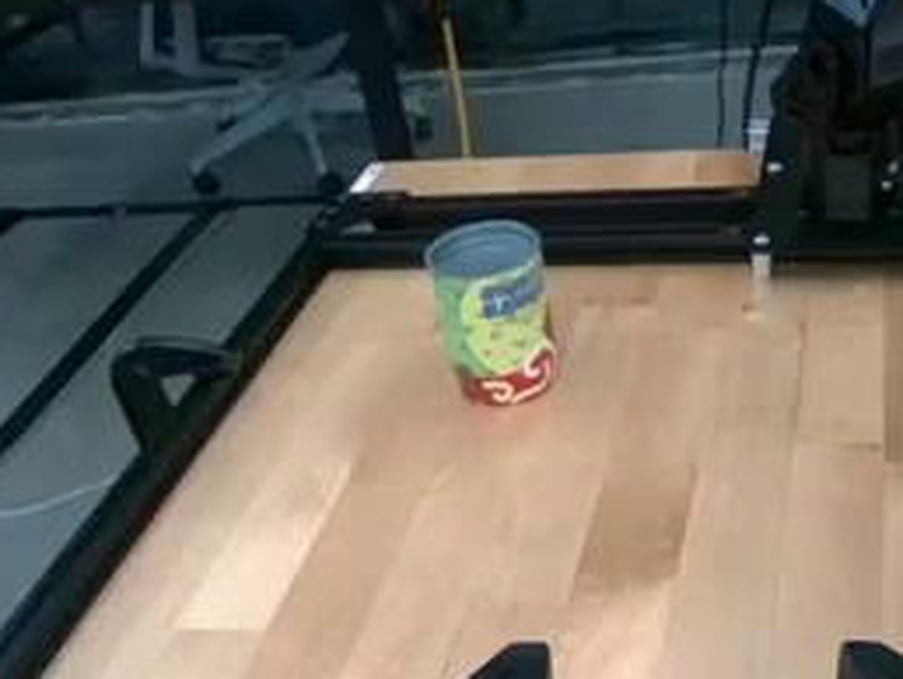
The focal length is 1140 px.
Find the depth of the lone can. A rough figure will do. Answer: Roughly 61 centimeters.
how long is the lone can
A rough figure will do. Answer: I'd say 10 centimeters.
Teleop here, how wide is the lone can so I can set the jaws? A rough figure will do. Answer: Close to 6 centimeters.
